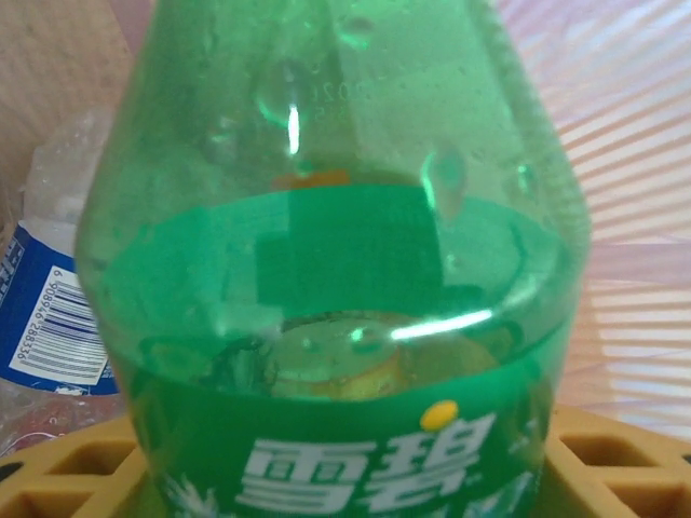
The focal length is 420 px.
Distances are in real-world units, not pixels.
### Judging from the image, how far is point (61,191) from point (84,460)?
approximately 0.093 metres

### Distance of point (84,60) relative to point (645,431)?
approximately 0.186 metres

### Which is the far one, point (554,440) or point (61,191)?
point (61,191)

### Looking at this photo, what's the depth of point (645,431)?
approximately 0.069 metres

